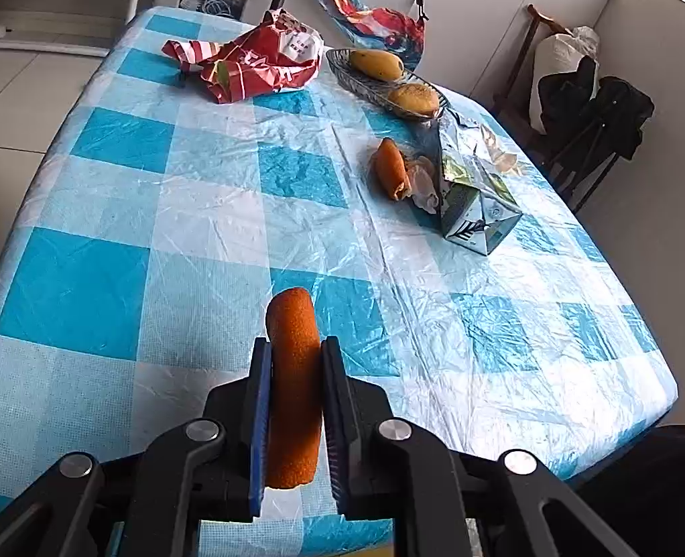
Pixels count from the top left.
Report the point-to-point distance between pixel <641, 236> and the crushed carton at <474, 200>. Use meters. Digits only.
1.263

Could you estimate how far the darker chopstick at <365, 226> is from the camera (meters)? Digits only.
No darker chopstick in view.

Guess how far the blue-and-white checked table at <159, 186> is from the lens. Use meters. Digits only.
0.192

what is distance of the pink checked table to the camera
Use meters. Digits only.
Not in frame.

